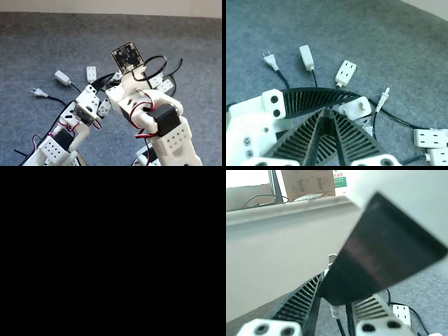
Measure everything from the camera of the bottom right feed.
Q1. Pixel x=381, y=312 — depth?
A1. 3.3in.

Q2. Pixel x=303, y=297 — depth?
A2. 3.8in.

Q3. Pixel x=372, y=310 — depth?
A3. 3.4in.

